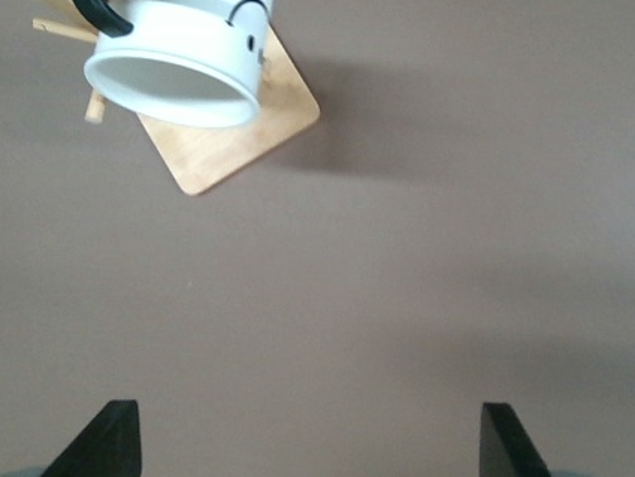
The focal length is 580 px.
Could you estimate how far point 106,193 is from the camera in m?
0.600

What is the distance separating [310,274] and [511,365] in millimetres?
218

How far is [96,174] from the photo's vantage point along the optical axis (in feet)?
1.967

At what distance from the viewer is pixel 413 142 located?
1.849 ft

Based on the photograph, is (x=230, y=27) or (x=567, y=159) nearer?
(x=230, y=27)

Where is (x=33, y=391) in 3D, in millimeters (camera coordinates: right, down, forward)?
(-294, 158, 620)

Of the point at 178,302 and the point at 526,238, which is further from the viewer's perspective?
the point at 178,302

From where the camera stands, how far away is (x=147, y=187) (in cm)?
59.5

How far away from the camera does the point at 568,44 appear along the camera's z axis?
1.777ft

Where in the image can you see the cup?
(186,20)

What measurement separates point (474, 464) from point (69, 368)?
423mm

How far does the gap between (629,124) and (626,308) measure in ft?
0.587

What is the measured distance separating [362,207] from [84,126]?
296 mm

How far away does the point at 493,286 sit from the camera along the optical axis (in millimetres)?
563

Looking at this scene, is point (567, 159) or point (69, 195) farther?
point (69, 195)

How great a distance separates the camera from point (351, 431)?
23.09 inches

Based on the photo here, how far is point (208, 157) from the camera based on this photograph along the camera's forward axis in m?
0.577

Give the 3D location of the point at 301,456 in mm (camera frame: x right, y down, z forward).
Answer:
(-16, 219, 594)
